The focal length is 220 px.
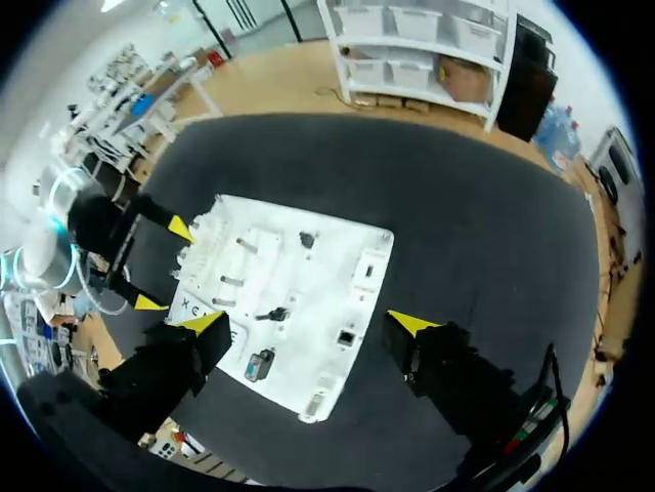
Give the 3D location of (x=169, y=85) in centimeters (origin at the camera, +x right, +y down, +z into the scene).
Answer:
(-104.5, -110.2, 97.0)

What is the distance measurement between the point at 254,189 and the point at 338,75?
1.81m

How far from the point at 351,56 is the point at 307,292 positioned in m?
1.48

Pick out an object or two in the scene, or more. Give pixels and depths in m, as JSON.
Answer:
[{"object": "whole board", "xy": [308, 278], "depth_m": 0.258}]

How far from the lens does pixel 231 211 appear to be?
1.077 ft

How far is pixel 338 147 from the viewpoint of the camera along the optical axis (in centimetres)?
32.5

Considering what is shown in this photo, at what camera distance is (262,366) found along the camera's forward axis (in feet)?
0.65

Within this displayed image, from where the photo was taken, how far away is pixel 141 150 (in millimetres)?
1371

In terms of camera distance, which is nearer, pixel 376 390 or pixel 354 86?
pixel 376 390

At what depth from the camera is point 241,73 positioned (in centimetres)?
206.0

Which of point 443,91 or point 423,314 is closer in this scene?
point 423,314

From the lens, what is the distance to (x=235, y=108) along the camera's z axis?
168.1 cm

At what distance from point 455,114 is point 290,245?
154.1cm

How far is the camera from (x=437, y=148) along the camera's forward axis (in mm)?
277

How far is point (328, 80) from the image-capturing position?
1.50 m

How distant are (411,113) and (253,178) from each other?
132.6 cm

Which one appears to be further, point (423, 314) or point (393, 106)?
point (393, 106)

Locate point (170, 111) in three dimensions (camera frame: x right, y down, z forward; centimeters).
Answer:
(-173.3, -153.5, 179.6)
